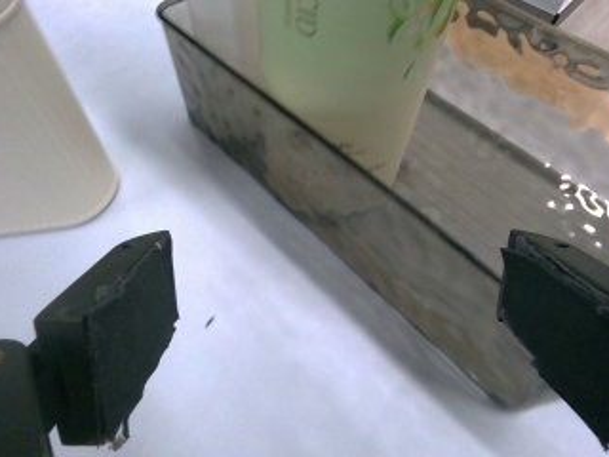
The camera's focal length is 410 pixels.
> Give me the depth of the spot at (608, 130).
22.7 centimetres
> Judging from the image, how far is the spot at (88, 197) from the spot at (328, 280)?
13.9 centimetres
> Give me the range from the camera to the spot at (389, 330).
20.5 centimetres
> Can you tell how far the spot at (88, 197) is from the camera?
22.6 centimetres
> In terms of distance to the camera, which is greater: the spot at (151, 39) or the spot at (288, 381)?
The spot at (151, 39)
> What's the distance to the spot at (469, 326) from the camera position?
16.5 centimetres
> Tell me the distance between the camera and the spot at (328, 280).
21.8 centimetres
